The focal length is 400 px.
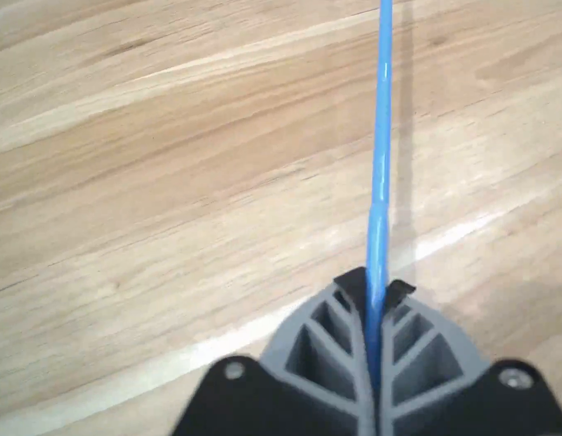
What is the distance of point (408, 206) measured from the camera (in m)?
0.165

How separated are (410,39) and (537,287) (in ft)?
0.553

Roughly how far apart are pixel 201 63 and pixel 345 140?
0.348 feet

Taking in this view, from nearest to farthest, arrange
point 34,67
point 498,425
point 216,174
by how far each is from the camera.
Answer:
point 498,425 → point 216,174 → point 34,67

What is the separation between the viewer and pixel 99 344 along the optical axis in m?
0.154

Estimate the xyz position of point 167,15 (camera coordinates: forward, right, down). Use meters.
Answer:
(0.277, -0.083, -0.139)

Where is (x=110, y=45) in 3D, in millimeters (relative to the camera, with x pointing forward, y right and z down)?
(263, -114, -110)

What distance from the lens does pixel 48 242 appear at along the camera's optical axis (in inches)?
7.19

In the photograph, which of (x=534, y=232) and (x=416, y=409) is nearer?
(x=416, y=409)

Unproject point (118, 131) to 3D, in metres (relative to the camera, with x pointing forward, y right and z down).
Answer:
(0.215, -0.084, -0.044)

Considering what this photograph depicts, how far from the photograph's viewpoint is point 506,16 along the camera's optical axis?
23.5cm

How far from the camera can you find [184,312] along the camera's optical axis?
0.512 ft

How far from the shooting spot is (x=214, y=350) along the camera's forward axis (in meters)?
0.147

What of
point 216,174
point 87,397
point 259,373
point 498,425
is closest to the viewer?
point 498,425

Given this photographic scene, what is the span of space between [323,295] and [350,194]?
0.075 meters

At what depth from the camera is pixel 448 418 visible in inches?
2.46

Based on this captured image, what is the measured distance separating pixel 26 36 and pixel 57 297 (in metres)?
0.226

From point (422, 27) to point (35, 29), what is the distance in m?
0.281

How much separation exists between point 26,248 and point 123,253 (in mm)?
48

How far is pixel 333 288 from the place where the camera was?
0.112 metres

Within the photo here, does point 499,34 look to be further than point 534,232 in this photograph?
Yes

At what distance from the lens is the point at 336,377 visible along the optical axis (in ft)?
0.288
